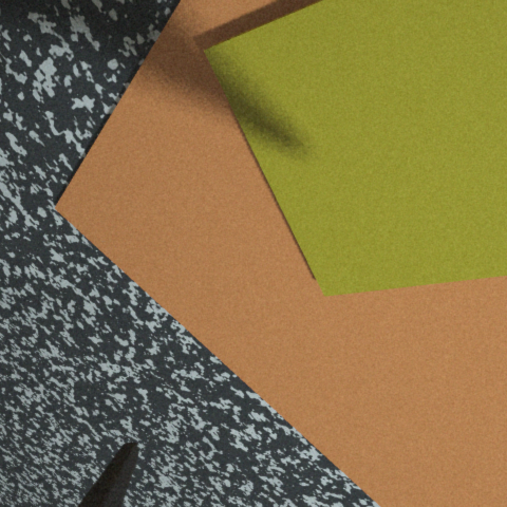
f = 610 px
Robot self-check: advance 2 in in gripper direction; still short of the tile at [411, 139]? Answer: yes
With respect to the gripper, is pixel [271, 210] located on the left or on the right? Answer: left
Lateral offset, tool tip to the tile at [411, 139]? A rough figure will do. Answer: 2 cm right
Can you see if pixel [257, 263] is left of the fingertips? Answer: yes
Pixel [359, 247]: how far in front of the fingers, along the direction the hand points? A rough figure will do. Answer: 11 cm
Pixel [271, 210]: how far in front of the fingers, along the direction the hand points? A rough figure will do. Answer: 13 cm
